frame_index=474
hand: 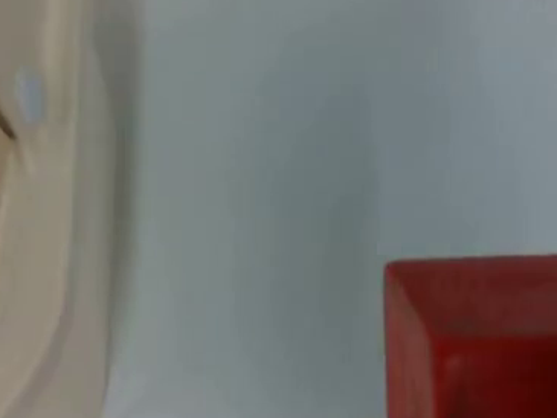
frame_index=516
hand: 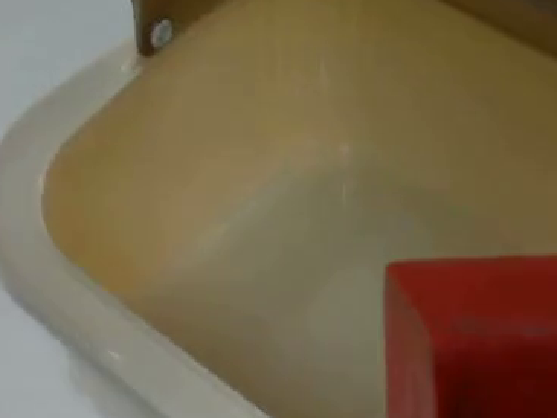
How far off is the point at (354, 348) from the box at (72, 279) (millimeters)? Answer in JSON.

{"answer_mm": 160}

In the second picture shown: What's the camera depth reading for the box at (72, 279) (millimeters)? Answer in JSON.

{"answer_mm": 316}

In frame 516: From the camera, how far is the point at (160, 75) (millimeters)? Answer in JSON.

{"answer_mm": 403}

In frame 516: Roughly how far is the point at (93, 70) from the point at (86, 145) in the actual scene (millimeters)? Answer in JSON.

{"answer_mm": 34}

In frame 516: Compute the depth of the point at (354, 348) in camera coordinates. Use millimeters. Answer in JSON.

{"answer_mm": 428}

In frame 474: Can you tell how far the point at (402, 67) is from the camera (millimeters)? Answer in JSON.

{"answer_mm": 459}

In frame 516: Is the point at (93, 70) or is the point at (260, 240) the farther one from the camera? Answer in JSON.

{"answer": "point at (260, 240)"}

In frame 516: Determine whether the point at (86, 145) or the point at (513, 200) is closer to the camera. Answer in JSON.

{"answer": "point at (86, 145)"}

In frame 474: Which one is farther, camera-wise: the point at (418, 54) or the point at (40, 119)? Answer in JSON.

{"answer": "point at (418, 54)"}

